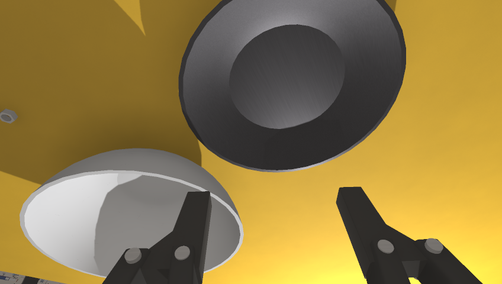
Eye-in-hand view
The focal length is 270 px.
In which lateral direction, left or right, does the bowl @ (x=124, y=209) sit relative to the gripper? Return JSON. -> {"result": "left"}
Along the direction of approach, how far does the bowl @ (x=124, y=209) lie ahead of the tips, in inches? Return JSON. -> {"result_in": 5.0}
